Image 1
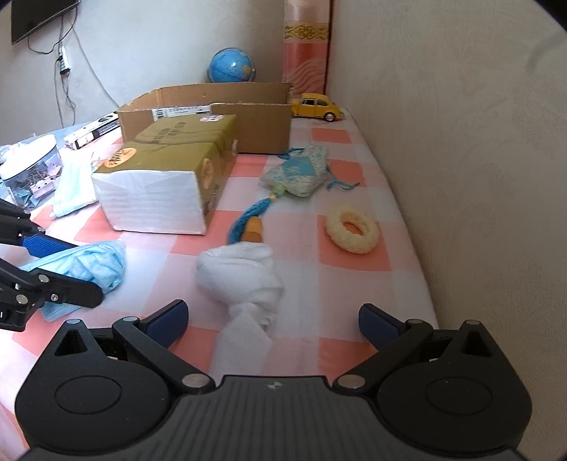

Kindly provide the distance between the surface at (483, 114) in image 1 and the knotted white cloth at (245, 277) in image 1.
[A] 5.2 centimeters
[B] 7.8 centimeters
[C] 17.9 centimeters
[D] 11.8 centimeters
C
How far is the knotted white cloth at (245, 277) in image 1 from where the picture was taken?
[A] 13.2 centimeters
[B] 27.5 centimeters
A
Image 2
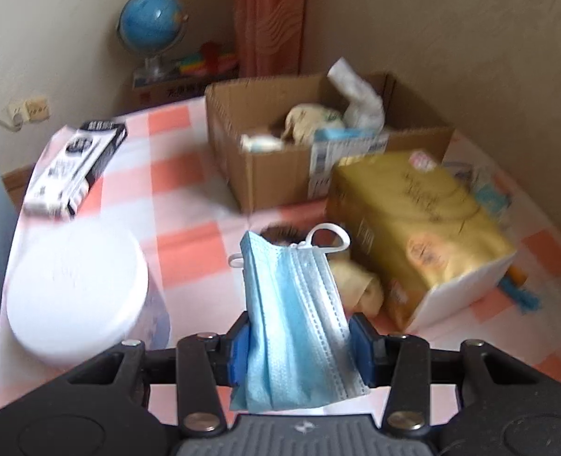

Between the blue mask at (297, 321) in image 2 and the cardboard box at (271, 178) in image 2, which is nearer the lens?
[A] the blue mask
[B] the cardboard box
A
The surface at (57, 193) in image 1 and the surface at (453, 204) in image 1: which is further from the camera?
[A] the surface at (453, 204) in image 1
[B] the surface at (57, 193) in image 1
B
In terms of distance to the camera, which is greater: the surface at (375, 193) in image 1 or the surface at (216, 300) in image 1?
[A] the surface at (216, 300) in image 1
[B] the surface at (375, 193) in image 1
B
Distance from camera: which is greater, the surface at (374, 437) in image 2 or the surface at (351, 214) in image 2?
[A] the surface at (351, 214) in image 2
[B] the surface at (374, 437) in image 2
A
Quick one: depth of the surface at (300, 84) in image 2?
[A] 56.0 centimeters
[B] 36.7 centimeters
B
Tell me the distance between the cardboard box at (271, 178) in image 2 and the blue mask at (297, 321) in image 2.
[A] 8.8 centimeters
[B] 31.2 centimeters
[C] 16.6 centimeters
C
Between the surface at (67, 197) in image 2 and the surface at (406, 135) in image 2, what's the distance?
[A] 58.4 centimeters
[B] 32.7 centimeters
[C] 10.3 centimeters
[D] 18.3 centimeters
B
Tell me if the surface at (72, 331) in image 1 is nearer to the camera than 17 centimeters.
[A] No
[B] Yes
B
